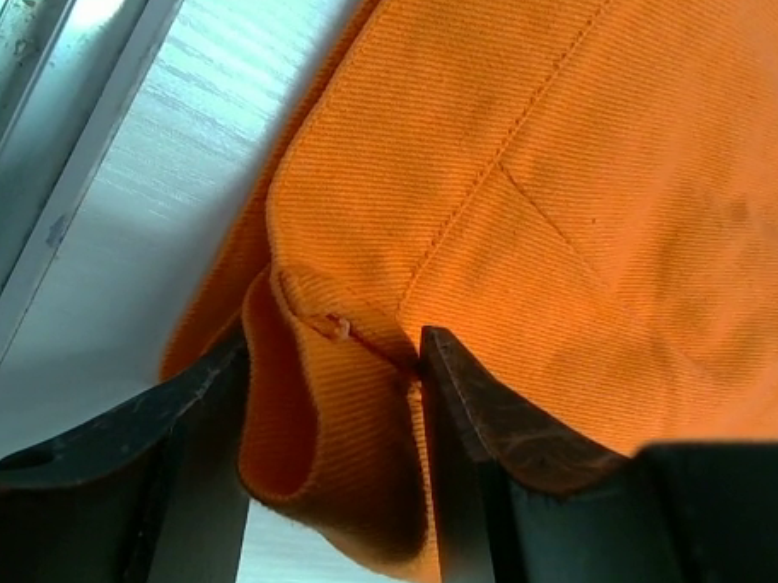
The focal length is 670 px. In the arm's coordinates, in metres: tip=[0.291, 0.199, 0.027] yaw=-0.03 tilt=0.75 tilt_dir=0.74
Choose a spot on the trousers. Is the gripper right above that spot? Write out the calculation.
Trousers: pixel (633, 142)
Spot straight below the gripper: (340, 342)
Gap right in the picture ≈ 0.096 m
Gap up in the picture ≈ 0.034 m
Picture right, in the arm's axes = (cos(yaw), sin(yaw)) = (cos(-0.03), sin(-0.03)) = (1.000, -0.030)
Picture up, in the arm's axes = (-sin(yaw), cos(yaw)) = (0.030, 1.000)
Move = gap right × picture right + gap up × picture up = 0.096 × (1.000, -0.030) + 0.034 × (0.030, 1.000) = (0.097, 0.031) m
Goal = tip + move = (0.291, 0.199) + (0.097, 0.031) = (0.388, 0.230) m
Distance to move = √(0.097² + 0.031²) = 0.102 m
Lined up (within 0.02 m)? 0.102 ≥ 0.02, so no
